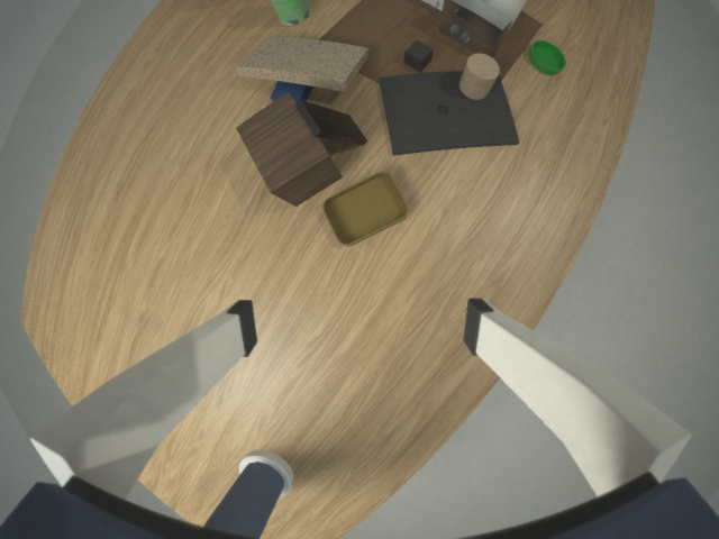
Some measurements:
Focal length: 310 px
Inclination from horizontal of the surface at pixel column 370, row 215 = 0 deg
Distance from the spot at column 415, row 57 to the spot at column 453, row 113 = 9.5 centimetres
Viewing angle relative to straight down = 6 deg
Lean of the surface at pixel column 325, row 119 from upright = 26 deg
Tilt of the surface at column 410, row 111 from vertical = 90 deg
